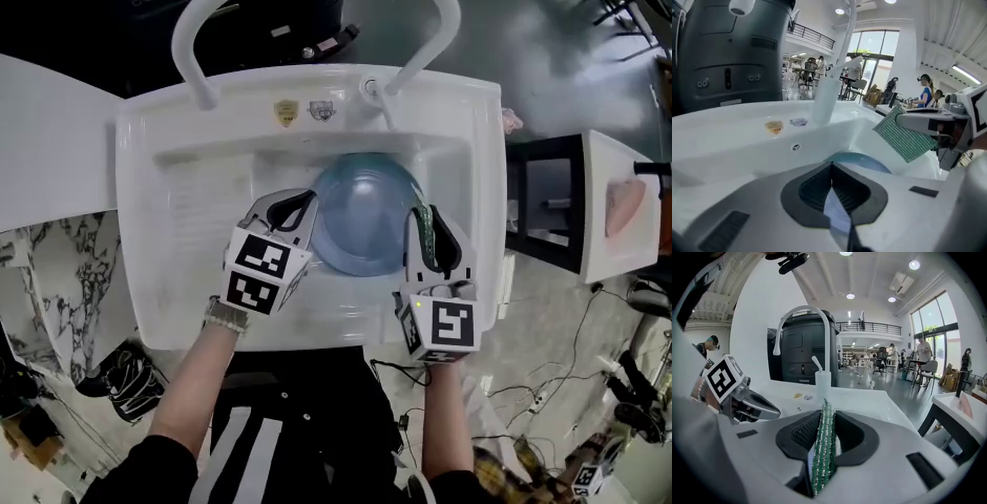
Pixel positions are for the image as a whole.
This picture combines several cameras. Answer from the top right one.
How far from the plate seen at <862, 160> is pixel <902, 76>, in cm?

474.5 cm

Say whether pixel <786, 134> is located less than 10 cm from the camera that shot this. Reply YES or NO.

NO

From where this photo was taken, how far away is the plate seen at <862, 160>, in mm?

308 mm

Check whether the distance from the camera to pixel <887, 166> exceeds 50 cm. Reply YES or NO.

NO

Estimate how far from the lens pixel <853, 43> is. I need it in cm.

433.1 cm

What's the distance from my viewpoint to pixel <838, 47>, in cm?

472.9 cm

